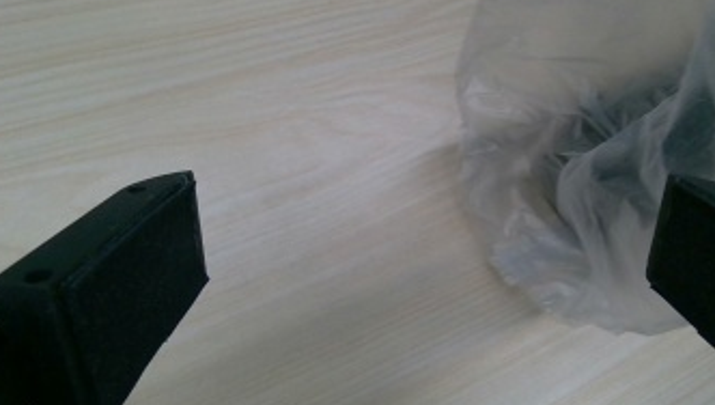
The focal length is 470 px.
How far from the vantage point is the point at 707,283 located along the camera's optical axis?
0.260 feet

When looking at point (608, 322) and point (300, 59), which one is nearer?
point (608, 322)

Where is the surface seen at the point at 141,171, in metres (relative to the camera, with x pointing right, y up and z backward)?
(-0.087, 0.013, -0.195)

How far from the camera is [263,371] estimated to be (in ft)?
0.555

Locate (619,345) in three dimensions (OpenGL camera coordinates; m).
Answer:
(0.107, -0.058, -0.184)

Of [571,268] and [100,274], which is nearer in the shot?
[100,274]

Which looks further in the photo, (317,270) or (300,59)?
(300,59)

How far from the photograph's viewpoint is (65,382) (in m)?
0.065

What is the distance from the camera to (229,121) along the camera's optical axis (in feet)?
0.680

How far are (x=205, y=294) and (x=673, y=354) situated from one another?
0.188 meters

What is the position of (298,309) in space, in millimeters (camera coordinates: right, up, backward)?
(-22, -40, -179)

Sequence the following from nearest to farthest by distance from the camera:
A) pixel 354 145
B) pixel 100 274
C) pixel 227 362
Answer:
pixel 100 274, pixel 227 362, pixel 354 145

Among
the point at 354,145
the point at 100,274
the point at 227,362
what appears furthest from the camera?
the point at 354,145

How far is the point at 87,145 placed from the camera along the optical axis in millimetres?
197

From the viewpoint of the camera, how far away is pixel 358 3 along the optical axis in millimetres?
242

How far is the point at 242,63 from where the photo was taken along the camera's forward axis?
0.220 meters

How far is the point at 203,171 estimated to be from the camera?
0.647 feet

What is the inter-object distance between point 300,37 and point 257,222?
9.8 cm

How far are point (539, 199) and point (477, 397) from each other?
87 millimetres

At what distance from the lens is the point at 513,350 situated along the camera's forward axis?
18.0 cm

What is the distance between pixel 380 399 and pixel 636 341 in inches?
4.27

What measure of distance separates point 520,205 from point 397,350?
0.267ft

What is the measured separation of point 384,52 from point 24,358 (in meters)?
0.200
